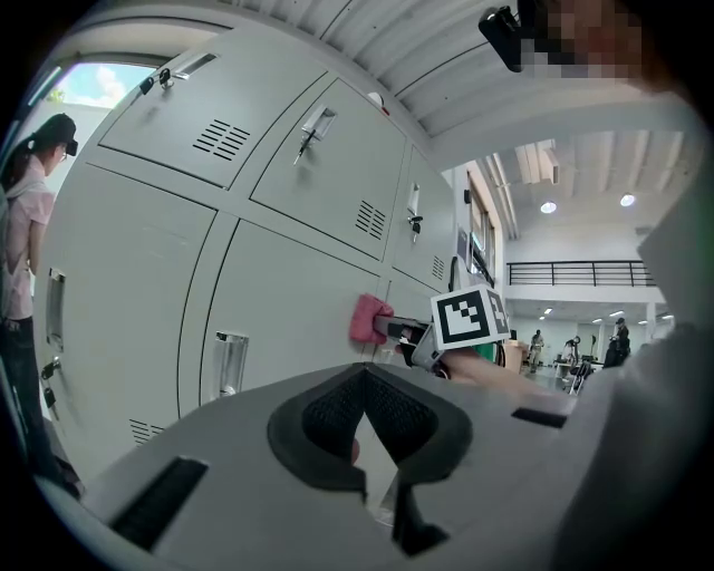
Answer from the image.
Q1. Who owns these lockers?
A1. Can't tell from the photo

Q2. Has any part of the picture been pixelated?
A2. Yes, at the upper right

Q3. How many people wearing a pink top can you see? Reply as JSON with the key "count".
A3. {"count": 1}

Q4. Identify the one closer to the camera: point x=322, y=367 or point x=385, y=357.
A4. Point x=322, y=367.

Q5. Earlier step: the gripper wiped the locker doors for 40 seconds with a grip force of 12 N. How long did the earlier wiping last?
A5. 40 seconds

